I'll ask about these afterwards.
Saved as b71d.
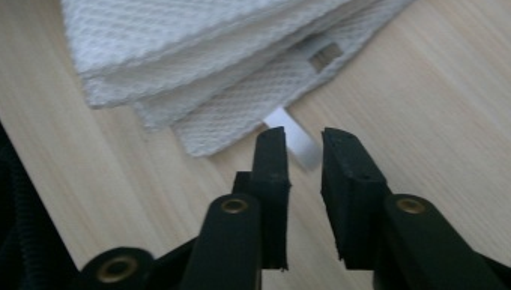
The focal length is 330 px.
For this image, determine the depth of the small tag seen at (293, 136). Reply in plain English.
The small tag seen at (293, 136) is at a depth of 0.15 metres.
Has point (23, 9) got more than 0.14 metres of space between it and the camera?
Yes.
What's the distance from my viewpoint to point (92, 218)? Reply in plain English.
In camera coordinates, point (92, 218) has a depth of 0.16 metres.
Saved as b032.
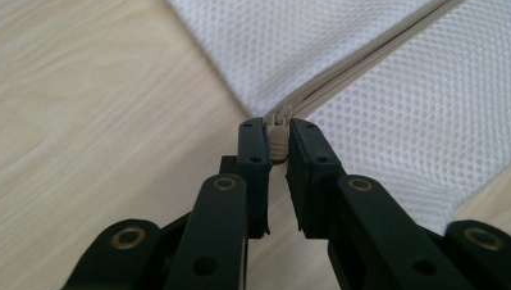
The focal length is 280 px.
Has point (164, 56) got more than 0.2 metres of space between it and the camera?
No.
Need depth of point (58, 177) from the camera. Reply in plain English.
Seen from the camera, point (58, 177) lies at a depth of 0.13 metres.
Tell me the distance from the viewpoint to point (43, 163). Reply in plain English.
The camera's distance to point (43, 163) comes out to 0.13 metres.
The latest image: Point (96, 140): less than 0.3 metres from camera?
Yes.
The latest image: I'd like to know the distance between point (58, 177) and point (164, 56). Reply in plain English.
The straight-line distance between point (58, 177) and point (164, 56) is 0.07 metres.
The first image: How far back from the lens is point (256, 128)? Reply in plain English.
Along the camera's viewing axis, point (256, 128) is 0.15 metres out.
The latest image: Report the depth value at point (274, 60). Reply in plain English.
The z-distance from the camera to point (274, 60) is 0.14 metres.
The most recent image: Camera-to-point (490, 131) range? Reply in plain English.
The photo places point (490, 131) at a depth of 0.14 metres.
